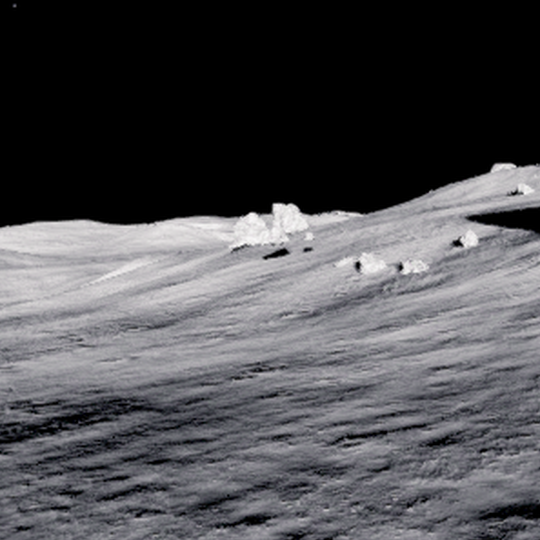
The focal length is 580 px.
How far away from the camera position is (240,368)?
21142 mm

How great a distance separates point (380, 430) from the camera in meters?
11.1

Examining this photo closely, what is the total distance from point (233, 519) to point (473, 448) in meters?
4.08

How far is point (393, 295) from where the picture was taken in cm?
3013

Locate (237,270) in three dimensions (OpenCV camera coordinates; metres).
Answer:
(-2.94, 0.29, 60.35)

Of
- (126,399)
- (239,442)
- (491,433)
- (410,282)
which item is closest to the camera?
(491,433)

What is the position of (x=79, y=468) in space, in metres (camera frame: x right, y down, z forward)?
(-3.95, 4.26, 12.67)

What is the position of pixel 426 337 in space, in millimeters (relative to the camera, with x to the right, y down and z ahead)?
(5397, 2352, 19196)

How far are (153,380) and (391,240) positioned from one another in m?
32.4

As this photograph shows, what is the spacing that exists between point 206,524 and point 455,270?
26201mm

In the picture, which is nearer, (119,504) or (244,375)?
(119,504)

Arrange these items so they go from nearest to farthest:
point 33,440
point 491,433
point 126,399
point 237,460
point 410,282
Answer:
point 491,433, point 237,460, point 33,440, point 126,399, point 410,282

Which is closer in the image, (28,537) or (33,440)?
(28,537)

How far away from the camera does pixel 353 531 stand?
23.9 feet

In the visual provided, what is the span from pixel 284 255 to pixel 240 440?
49.8 meters

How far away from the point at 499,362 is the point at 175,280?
5346cm

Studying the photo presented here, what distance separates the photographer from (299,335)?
83.9 ft

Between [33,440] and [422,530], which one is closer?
[422,530]

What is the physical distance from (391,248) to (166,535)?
39731mm

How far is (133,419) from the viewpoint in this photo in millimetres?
16493

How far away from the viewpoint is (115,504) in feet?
32.8

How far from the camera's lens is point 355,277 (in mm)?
38885

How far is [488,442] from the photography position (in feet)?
30.6
